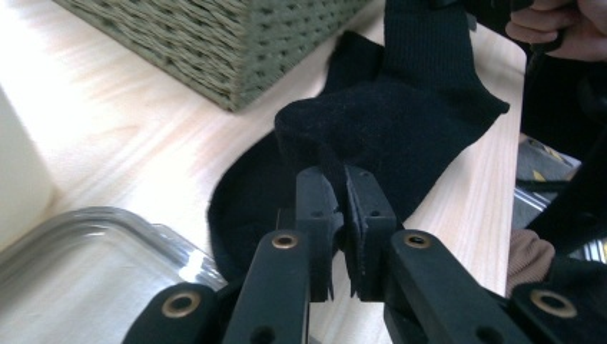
[request] So how far away from us is the spot at column 365, row 251 in this picture? Measure in cm. Tell me briefly.
[reply] Maybe 7.3 cm.
[request] So how far away from us is the spot at column 455, row 105 in this picture? Measure in cm. Tell me briefly.
[reply] Maybe 21.9 cm.
[request] So how far away from us is the spot at column 19, row 245 in this picture? Measure in cm. Tell me briefly.
[reply] Maybe 13.0 cm.
[request] So how far away from us is the spot at column 43, row 138 in this picture? Measure in cm. Tell me briefly.
[reply] Maybe 16.3 cm.
[request] So how far away from us is the spot at column 471, row 199 in this picture? Measure in cm. Tell me briefly.
[reply] Maybe 22.2 cm.
[request] So how far away from us is the spot at column 79, row 231 in this picture? Measure in cm. Tell me briefly.
[reply] Maybe 14.0 cm.
[request] Estimate, in the real 3D scene, the distance from the spot at column 19, row 245 to the spot at column 79, row 231. Measure in cm. Tell me briefly.
[reply] Roughly 2.1 cm.
[request] How far from the camera would you say the spot at column 408, row 78 is? Measure in cm. Tell me briefly.
[reply] Roughly 23.5 cm.
